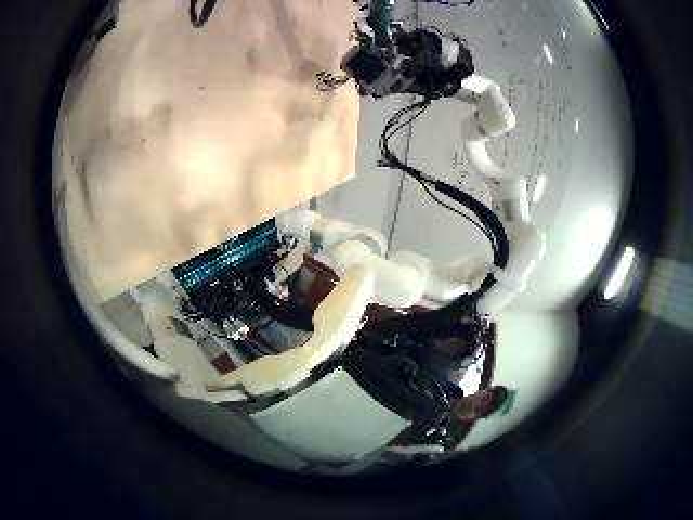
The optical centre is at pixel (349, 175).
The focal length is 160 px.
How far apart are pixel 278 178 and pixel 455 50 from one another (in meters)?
0.464

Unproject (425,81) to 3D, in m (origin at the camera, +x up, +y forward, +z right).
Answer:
(0.186, 0.277, 0.151)

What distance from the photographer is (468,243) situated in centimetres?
95.5

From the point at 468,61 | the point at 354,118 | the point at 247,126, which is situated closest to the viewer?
the point at 468,61

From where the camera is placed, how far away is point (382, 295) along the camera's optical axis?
25.9 cm

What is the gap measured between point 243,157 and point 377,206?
1.157 metres

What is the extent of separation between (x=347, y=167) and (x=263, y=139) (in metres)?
0.435

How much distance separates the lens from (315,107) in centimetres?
46.5

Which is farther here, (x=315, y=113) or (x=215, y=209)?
(x=315, y=113)

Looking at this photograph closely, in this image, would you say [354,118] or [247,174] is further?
[354,118]

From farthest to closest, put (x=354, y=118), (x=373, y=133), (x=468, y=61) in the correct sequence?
(x=373, y=133), (x=354, y=118), (x=468, y=61)

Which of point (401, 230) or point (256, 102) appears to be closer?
point (256, 102)

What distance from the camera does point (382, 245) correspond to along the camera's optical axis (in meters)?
0.384

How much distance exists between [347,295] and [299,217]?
0.933 feet

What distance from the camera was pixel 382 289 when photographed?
0.856ft

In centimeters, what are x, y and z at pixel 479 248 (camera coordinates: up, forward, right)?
(-51.6, 90.9, 93.4)

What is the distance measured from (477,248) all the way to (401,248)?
1.965 ft

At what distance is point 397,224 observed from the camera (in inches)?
49.35

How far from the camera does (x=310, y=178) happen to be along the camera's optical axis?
0.519 metres

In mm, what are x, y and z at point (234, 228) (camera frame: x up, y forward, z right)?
(-118, 311, -255)

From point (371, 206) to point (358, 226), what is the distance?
0.968m

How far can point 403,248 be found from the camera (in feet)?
4.109

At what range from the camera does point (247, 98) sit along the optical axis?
0.927ft
